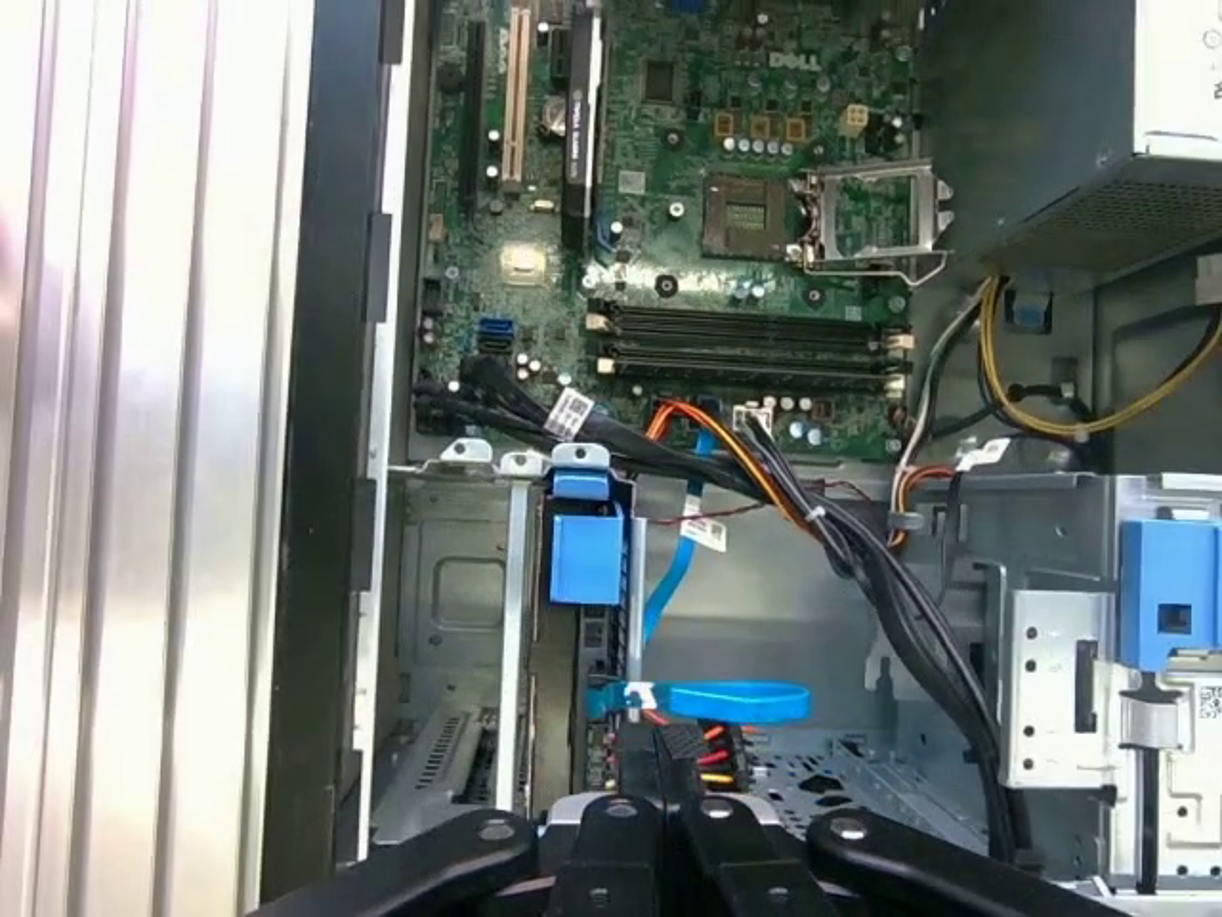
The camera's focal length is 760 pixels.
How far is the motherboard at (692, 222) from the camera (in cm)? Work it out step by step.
True size ≈ 24.5 cm
Opposite edges: (428, 207), (935, 236)
Size in pixels = sqrt((935 - 428)^2 + (236 - 207)^2) = 508 px
Distance from the camera = focal length * true size / size in pixels = 760 * 24.5 / 508 = 36.7 cm
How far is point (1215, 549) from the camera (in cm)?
22.9
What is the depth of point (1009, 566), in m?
0.292
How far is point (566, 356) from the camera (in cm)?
36.9
